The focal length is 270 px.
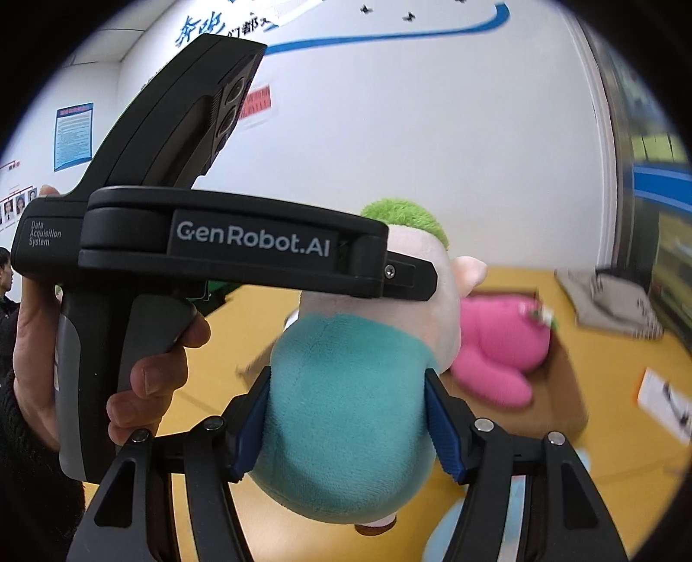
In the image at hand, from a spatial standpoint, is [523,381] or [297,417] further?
[523,381]

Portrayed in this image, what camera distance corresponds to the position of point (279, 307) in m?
0.718

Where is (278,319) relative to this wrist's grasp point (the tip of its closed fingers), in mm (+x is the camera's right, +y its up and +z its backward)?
(-175, -17, -524)

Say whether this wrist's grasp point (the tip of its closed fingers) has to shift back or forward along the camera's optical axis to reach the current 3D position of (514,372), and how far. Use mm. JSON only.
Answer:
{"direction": "forward", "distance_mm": 190}

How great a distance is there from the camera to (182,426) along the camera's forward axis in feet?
1.125

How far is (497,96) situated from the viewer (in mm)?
578

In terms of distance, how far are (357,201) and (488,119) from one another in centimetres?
57.6

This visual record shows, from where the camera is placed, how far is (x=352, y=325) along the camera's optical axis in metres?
0.107

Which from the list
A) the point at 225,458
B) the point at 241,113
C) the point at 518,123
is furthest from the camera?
the point at 241,113

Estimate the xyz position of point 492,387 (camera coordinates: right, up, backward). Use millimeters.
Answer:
(201, -123, -316)

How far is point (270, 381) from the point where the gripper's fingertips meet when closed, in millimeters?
43

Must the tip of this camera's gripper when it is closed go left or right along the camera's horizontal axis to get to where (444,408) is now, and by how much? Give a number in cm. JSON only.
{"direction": "right", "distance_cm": 3.3}

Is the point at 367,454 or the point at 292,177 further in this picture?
the point at 292,177

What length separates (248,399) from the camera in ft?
0.285

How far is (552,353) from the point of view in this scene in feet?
1.052

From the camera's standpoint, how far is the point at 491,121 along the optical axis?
0.634m

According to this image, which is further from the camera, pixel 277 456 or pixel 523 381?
pixel 523 381

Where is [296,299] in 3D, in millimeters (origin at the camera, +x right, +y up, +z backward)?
(-147, -2, -761)

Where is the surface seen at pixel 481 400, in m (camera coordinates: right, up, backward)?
(0.196, -0.148, -0.333)

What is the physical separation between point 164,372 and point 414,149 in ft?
3.046

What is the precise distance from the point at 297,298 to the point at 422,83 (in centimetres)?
83.9

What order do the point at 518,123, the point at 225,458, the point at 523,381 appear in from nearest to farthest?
1. the point at 225,458
2. the point at 523,381
3. the point at 518,123

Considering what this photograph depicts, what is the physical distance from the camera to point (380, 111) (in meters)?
0.755

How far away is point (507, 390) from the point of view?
0.995 ft

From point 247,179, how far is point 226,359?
2.930 feet

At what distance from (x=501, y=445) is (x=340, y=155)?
1004 millimetres

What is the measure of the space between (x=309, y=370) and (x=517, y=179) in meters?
0.930
